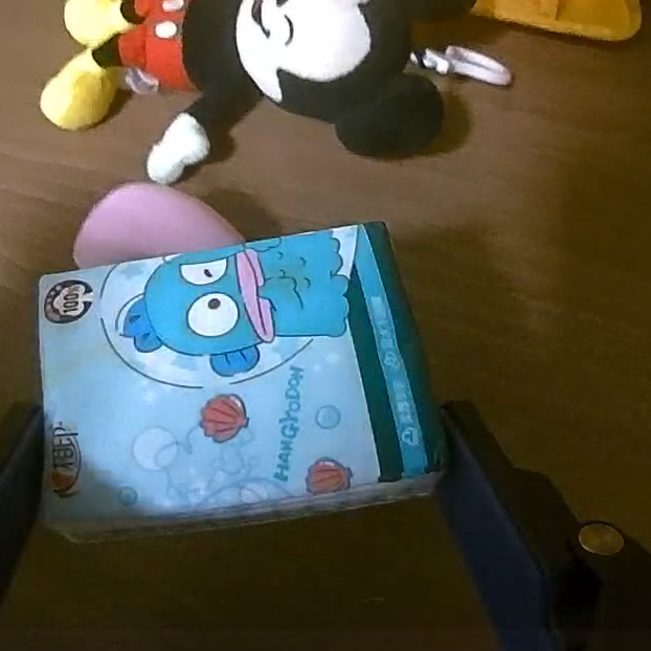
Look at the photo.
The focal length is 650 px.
Q: Moving straight from the camera at a steady speed, which of the pink egg-shaped sponge or the blue tissue pack would be reached later?
A) the pink egg-shaped sponge
B) the blue tissue pack
A: A
Q: Using a heat-style depth colormap where near is light and far is dark, would the pink egg-shaped sponge or the blue tissue pack be the lighter patch? Select the blue tissue pack or the pink egg-shaped sponge.
A) the blue tissue pack
B) the pink egg-shaped sponge
A: A
Q: Sweeping your gaze down the frame from its upper edge, which would you notice first, the pink egg-shaped sponge or the mouse plush?
A) the pink egg-shaped sponge
B) the mouse plush
A: B
Q: Which one, the pink egg-shaped sponge or the blue tissue pack, is not the rightmost of the two?
A) the pink egg-shaped sponge
B) the blue tissue pack
A: A
Q: Starting at the middle of the photo, does the path to the pink egg-shaped sponge head towards or away from the right border?
A) away from
B) towards
A: A
